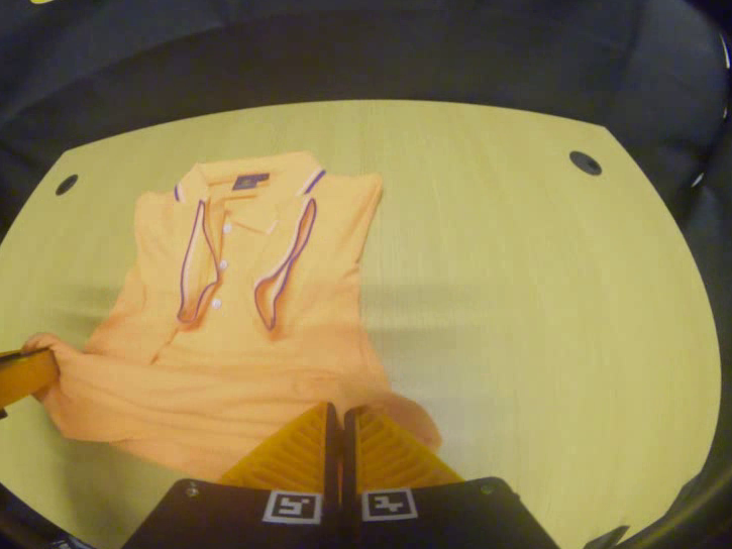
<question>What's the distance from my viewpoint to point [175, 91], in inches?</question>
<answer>roughly 15.6 inches</answer>
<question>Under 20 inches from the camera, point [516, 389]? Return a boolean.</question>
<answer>true</answer>
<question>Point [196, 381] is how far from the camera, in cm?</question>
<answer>roughly 20.8 centimetres</answer>
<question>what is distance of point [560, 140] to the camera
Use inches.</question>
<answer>roughly 15.7 inches</answer>
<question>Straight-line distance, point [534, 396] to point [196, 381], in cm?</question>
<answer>roughly 26.1 centimetres</answer>
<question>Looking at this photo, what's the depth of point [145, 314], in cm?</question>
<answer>roughly 24.1 centimetres</answer>
